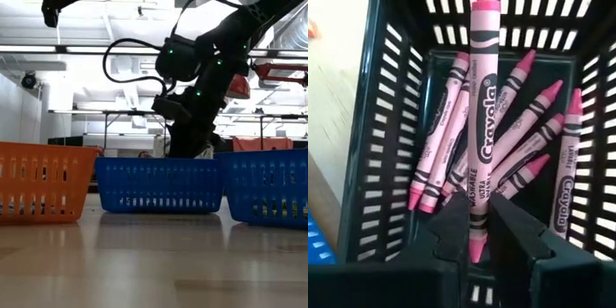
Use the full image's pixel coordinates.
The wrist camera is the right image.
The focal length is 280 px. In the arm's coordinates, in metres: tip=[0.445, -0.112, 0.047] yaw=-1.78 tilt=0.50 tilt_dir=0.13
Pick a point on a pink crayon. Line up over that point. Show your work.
Pink crayon: pixel (481, 130)
Going straight down, the gripper lands at: (489, 198)
Gap right in the image ≈ 0.002 m
Gap up in the image ≈ 0.024 m
Image right, in the arm's axes = (cos(yaw), sin(yaw)) = (cos(-1.78), sin(-1.78)) = (-0.208, -0.978)
Image up, in the arm's axes = (-sin(yaw), cos(yaw)) = (0.978, -0.208)
Move = gap right × image right + gap up × image up = 0.002 × (-0.208, -0.978) + 0.024 × (0.978, -0.208) = (0.023, -0.007) m
Goal = tip + move = (0.445, -0.112) + (0.023, -0.007) = (0.468, -0.119) m
Distance to move = √(0.023² + (-0.007)²) = 0.024 m
Lined up before the move (within 0.02 m)? 0.024 ≥ 0.02, so no
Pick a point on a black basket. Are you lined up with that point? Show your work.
Black basket: pixel (370, 151)
Going straight down, the gripper lands at: (489, 198)
Gap right in the image ≈ -0.049 m
Gap up in the image ≈ 0.021 m
Image right, in the arm's axes = (cos(yaw), sin(yaw)) = (cos(-1.78), sin(-1.78)) = (-0.208, -0.978)
Image up, in the arm's axes = (-sin(yaw), cos(yaw)) = (0.978, -0.208)
Move = gap right × image right + gap up × image up = -0.049 × (-0.208, -0.978) + 0.021 × (0.978, -0.208) = (0.031, 0.044) m
Goal = tip + move = (0.445, -0.112) + (0.031, 0.044) = (0.476, -0.068) m
Distance to move = √(0.031² + 0.044²) = 0.054 m
Lined up (within 0.02 m)? 0.054 ≥ 0.02, so no
